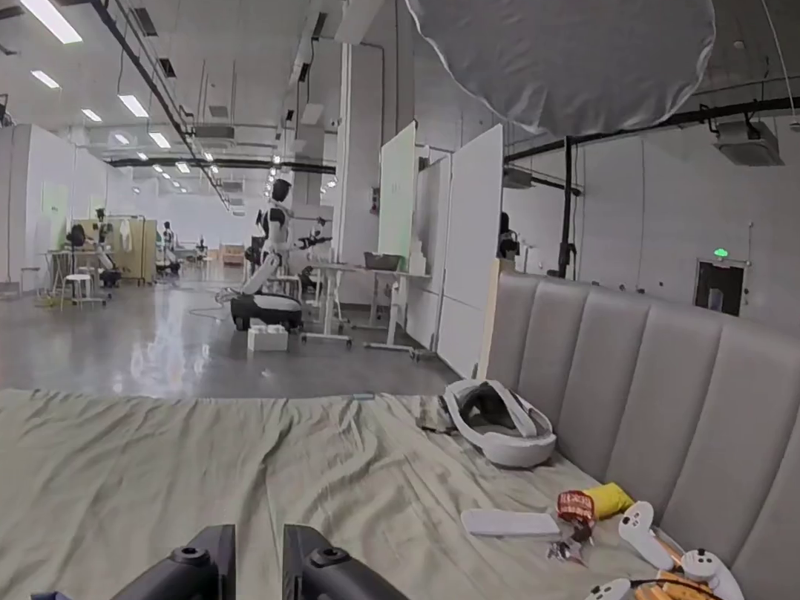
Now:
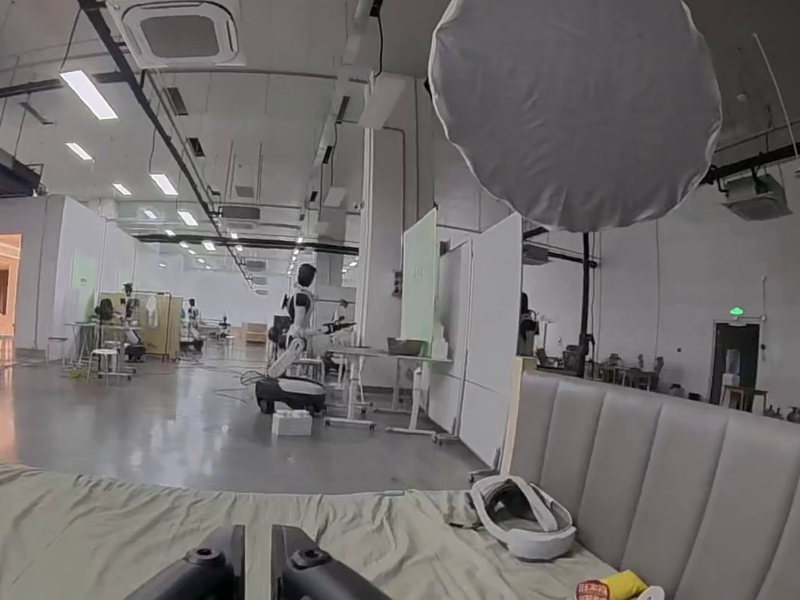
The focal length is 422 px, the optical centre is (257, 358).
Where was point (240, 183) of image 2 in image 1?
[213, 102]
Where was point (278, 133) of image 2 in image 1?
[252, 50]
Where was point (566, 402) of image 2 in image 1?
[545, 303]
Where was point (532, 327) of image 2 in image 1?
[512, 247]
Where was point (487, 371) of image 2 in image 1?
[466, 287]
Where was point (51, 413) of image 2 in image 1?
[28, 344]
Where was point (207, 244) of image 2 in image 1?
[181, 166]
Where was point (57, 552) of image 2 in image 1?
[6, 464]
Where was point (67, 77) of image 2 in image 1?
[27, 2]
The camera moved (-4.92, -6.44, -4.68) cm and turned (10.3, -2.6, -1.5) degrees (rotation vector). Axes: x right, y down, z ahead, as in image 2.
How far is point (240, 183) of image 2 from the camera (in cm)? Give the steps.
Same point in image 1: (213, 102)
Lens distortion: too large to triangulate
Depth ≈ 782.0 cm
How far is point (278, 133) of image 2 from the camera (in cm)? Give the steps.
Same point in image 1: (252, 50)
Lens distortion: too large to triangulate
Depth ≈ 674.0 cm
